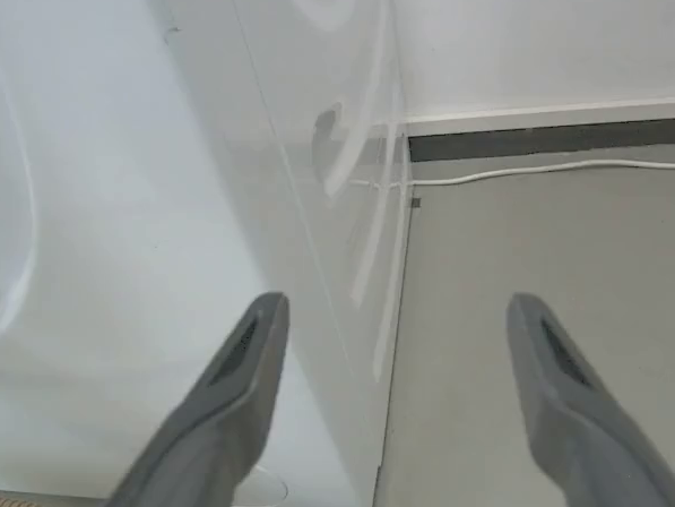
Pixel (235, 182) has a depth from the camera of 22.2 cm.
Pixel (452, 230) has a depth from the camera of 71.5 cm.
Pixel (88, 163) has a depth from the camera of 22.2 cm.
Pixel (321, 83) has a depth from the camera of 34.7 cm.
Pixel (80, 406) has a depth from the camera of 37.2 cm.
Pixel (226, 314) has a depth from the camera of 27.3 cm.
